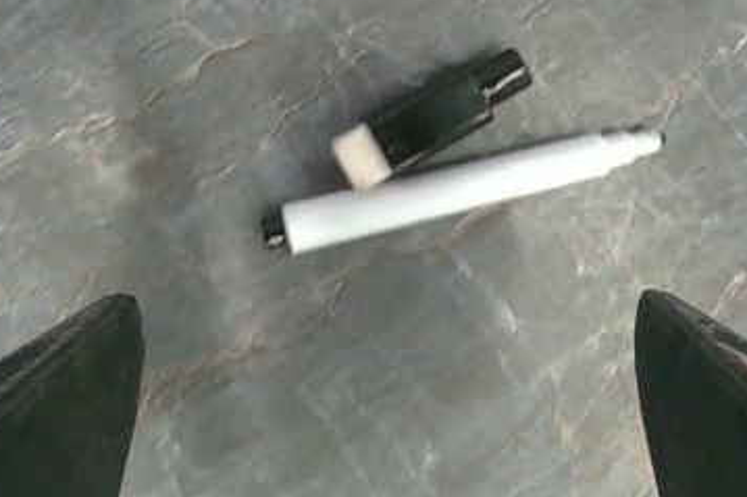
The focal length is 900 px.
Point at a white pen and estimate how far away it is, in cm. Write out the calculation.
Position in the image: (321, 221)
Endpoints: (265, 235), (663, 136)
Size in the image = √((663 - 265)² + (235 - 136)²) = 410 px
Physical size ≈ 8.3 cm
Depth = focal length × physical size / size in the image = 900 × 8.3 / 410 = 18.2 cm
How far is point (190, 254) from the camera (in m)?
0.18
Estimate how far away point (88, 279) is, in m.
0.18
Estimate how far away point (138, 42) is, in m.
0.18
